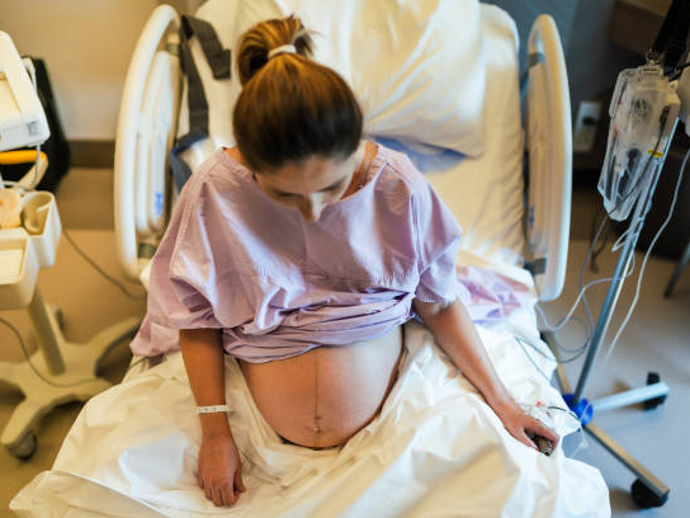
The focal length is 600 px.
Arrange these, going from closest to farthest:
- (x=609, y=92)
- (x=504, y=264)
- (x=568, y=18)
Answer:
(x=504, y=264) → (x=568, y=18) → (x=609, y=92)

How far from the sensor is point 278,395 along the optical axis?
114 cm

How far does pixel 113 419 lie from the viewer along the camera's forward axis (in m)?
1.12

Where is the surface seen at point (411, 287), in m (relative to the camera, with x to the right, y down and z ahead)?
(0.13, 0.05, 1.15)

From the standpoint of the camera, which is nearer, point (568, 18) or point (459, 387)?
point (459, 387)

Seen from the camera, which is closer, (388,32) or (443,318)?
(443,318)

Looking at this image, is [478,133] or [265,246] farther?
[478,133]

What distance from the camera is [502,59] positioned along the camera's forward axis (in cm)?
181

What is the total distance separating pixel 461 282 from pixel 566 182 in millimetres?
353

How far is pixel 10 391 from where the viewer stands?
1.86 m

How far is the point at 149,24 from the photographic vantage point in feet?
5.27

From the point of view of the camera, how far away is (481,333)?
1340 mm

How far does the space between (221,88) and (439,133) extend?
64 centimetres

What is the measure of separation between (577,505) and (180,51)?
1.56 meters

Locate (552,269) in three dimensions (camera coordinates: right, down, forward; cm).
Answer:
(52, 3, 151)

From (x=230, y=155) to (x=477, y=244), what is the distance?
0.79 metres

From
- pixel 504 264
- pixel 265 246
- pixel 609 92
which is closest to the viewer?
pixel 265 246

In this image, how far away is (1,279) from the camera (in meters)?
1.26

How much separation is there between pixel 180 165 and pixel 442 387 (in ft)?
3.05

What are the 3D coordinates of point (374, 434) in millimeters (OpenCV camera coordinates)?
(55, 323, 1111)

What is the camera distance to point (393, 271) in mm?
1125

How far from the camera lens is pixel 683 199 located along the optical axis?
2.26m

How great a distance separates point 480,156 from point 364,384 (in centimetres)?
87
